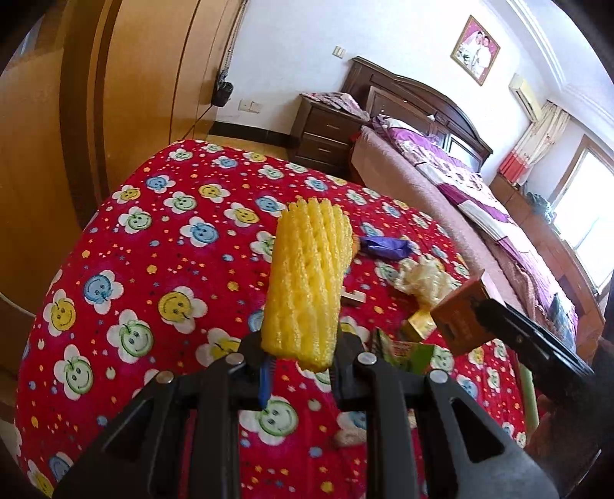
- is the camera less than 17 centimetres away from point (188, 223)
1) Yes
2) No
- 2) No
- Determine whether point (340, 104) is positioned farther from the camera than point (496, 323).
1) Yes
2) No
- 1) Yes
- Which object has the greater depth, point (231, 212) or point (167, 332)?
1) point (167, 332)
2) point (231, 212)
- 2) point (231, 212)
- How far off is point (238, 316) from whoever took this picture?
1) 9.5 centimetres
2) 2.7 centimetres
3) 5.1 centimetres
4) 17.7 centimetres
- 4) 17.7 centimetres
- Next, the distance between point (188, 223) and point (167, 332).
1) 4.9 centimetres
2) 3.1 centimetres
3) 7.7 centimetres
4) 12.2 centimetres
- 4) 12.2 centimetres
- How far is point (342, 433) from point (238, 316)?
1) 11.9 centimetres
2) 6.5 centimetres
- 1) 11.9 centimetres
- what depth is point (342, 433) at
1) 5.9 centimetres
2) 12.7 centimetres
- 2) 12.7 centimetres
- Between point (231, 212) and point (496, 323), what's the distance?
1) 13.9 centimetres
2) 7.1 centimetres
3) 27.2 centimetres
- 3) 27.2 centimetres
